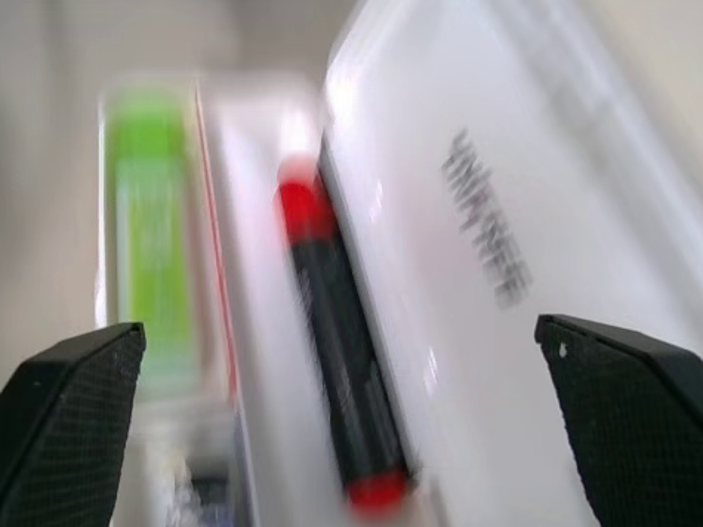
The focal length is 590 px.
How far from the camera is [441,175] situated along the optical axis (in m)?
0.18

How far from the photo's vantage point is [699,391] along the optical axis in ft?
0.23

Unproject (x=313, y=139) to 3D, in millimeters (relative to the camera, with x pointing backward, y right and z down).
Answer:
(-245, -16, -51)

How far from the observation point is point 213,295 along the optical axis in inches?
7.80

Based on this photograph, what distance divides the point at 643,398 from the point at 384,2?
0.590 ft

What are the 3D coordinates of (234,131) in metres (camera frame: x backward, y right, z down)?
(-0.241, -0.049, -0.055)

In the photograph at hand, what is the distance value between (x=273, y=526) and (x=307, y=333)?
0.06m

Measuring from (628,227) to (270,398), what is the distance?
0.11m

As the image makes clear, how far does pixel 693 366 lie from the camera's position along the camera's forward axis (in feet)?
0.25

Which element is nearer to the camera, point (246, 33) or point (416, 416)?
point (416, 416)

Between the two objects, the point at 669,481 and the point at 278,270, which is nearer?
the point at 669,481

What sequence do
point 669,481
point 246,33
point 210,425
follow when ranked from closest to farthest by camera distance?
point 669,481 < point 210,425 < point 246,33

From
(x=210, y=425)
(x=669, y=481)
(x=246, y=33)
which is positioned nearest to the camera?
(x=669, y=481)

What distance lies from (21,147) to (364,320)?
0.514 ft

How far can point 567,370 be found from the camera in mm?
96

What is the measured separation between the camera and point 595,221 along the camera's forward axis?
0.14 m

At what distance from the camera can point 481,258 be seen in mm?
165

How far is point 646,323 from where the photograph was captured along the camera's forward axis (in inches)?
4.83

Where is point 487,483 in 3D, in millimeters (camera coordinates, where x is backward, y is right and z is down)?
(-154, 35, 58)

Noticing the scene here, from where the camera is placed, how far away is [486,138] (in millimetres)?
168

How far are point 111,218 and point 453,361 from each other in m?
0.13

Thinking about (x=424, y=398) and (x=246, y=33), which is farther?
(x=246, y=33)
